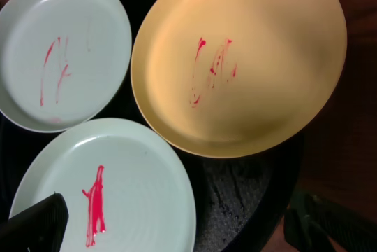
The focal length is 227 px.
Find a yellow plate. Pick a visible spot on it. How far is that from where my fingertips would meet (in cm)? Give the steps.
Where the fingertips would meet: at (171, 208), depth ≈ 9.5 cm
Yellow plate: at (243, 70), depth ≈ 20.6 cm
Forward = object depth − fingertip depth = 20.6 − 9.5 = 11.1 cm
Right of the fingertips ≈ 6.6 cm
Down from the fingertips ≈ -8.5 cm
Total distance = √(forward² + right² + down²) = √(11.1² + 6.6² + (-8.5)²) = 15.5 cm
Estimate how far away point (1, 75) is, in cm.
27.4
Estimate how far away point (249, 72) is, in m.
0.204
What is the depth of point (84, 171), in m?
0.236
